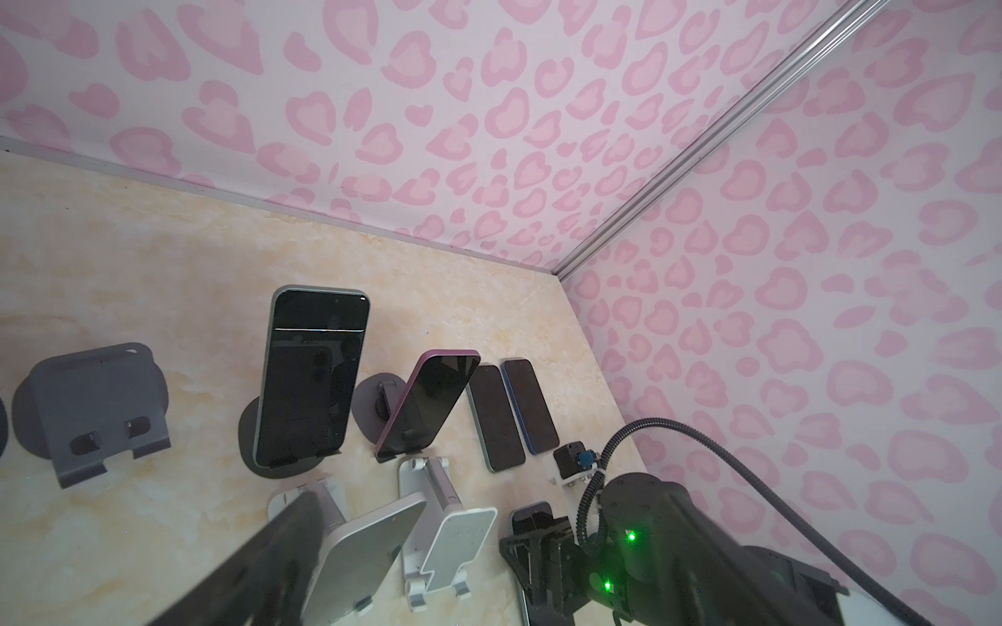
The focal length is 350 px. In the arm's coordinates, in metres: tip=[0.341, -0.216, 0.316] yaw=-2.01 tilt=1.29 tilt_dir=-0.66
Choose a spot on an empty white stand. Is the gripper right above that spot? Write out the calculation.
Empty white stand: pixel (456, 546)
Spot straight below the gripper: (247, 615)
Offset right in the image ~ 0.151 m
Offset up in the image ~ 0.050 m
Image right, in the arm's axes = (cos(yaw), sin(yaw)) = (cos(-2.01), sin(-2.01)) = (-0.425, -0.905)
Image up, in the arm's axes = (-sin(yaw), cos(yaw)) = (0.905, -0.425)
Move = offset right * image right + offset up * image up = 0.151 * (-0.425, -0.905) + 0.050 * (0.905, -0.425) = (-0.019, -0.158) m
Goal = tip + move = (0.341, -0.216) + (-0.019, -0.158) = (0.322, -0.374) m
Distance to move = sqrt((-0.019)**2 + (-0.158)**2) = 0.159 m
Lined up (within 0.02 m)? 0.159 >= 0.02, so no
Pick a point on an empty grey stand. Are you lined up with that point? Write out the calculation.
Empty grey stand: pixel (92, 400)
Spot straight below the gripper: (247, 615)
Offset right in the image ~ -0.151 m
Offset up in the image ~ 0.103 m
Image right, in the arm's axes = (cos(yaw), sin(yaw)) = (cos(-2.01), sin(-2.01)) = (-0.425, -0.905)
Image up, in the arm's axes = (-sin(yaw), cos(yaw)) = (0.905, -0.425)
Move = offset right * image right + offset up * image up = -0.151 * (-0.425, -0.905) + 0.103 * (0.905, -0.425) = (0.157, 0.093) m
Goal = tip + move = (0.341, -0.216) + (0.157, 0.093) = (0.498, -0.123) m
Distance to move = sqrt(0.157**2 + 0.093**2) = 0.182 m
Lined up (within 0.02 m)? 0.182 >= 0.02, so no
